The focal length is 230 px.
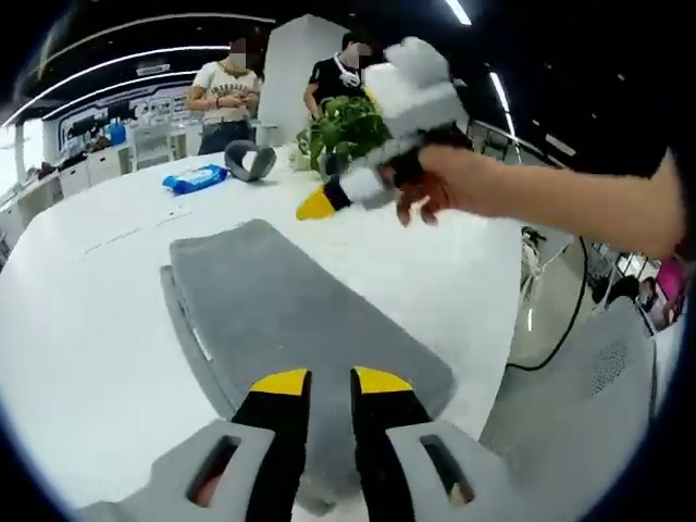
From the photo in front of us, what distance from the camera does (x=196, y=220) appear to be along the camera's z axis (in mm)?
370

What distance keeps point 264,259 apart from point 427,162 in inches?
9.64

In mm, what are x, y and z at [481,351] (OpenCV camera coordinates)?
(186, 114, 245)

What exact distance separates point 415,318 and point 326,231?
0.223 metres

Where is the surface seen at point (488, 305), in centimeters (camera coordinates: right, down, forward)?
(25.4, 6.8, 32.8)

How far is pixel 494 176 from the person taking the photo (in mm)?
131

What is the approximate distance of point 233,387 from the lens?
16.3 cm

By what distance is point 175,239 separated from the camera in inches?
12.28

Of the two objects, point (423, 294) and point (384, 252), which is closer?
point (423, 294)

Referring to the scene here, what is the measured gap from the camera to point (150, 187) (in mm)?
473

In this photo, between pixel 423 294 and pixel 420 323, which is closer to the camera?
pixel 420 323

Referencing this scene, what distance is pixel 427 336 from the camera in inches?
10.10

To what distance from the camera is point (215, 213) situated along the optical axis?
0.401 metres

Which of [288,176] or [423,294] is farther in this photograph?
[288,176]

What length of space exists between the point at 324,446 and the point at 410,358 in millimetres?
131

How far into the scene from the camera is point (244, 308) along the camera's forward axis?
0.237 meters

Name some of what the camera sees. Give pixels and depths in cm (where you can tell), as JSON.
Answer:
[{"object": "towel", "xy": [294, 326], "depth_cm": 23.3}, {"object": "white table", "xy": [86, 326]}, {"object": "potted plant", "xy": [344, 128], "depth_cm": 55.6}]

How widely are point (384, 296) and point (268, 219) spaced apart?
0.257m
